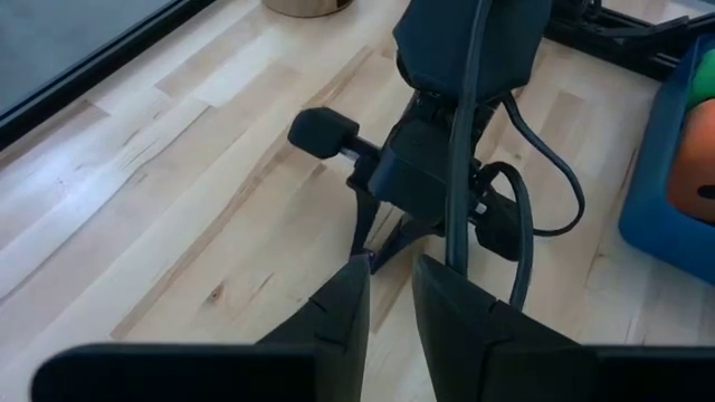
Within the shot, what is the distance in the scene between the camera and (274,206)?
337 mm

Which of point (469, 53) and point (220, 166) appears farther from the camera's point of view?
point (220, 166)

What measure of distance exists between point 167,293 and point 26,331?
104 mm

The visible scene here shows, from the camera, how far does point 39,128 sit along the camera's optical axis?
1.219ft

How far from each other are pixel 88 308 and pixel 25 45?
7.076 feet

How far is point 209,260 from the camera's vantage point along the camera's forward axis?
0.310m

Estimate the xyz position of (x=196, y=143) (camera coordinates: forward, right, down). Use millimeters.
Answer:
(369, -169, -62)

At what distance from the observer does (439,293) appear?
0.082 m

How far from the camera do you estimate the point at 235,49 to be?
1.439ft

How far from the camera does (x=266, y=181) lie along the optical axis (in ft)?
1.147

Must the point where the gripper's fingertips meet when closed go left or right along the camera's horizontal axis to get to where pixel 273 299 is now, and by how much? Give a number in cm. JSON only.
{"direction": "left", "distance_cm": 8.2}

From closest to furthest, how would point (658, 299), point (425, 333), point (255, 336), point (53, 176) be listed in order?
1. point (425, 333)
2. point (255, 336)
3. point (658, 299)
4. point (53, 176)

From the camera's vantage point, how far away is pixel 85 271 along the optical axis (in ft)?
0.988

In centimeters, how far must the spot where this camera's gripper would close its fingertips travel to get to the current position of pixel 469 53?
10.5

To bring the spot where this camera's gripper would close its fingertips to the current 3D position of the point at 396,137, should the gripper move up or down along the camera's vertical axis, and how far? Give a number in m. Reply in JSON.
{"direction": "up", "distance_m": 0.057}

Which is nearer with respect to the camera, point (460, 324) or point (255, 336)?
point (460, 324)

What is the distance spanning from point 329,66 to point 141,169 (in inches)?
9.17

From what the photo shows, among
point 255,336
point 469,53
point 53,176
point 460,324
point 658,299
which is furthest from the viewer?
point 53,176

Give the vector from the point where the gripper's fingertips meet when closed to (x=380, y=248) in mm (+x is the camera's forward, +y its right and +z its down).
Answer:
(211, 7, 20)

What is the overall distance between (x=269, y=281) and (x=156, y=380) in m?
0.277

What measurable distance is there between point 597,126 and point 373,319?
32.6 centimetres

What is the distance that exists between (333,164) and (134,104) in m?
0.233

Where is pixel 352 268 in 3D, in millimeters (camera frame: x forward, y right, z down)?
(94, -2, 17)

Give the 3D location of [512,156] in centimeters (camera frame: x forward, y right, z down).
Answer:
(37.3, 15.6, -4.9)

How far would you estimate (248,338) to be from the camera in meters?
0.280

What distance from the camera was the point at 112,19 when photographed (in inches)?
71.79

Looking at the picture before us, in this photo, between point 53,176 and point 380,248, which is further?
point 53,176
